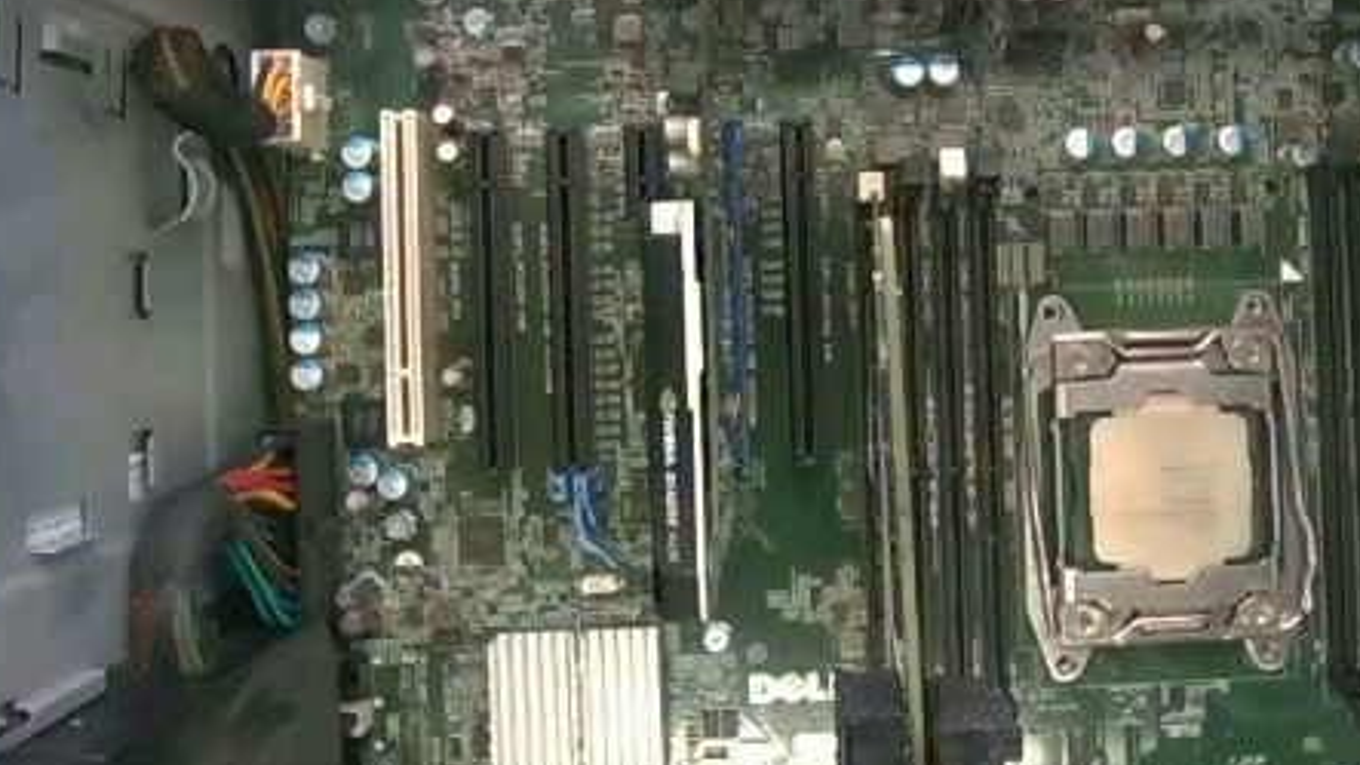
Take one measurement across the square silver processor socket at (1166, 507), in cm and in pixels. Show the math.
Actual size ≈ 8.3 cm
Edges: (1156, 332), (1175, 642)
Size in the image = √((1175 - 1156)² + (642 - 332)²) = 311 px
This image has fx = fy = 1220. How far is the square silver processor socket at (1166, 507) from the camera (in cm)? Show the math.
Distance from the camera = focal length · actual size / size in the image = 1220 · 8.3 / 311 = 32.6 cm
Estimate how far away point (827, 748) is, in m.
0.324
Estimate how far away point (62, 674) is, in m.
0.228
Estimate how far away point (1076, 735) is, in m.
0.326
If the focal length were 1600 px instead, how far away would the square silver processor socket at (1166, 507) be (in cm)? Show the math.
Distance from the camera = focal length · actual size / size in the image = 1600 · 8.3 / 311 = 42.7 cm
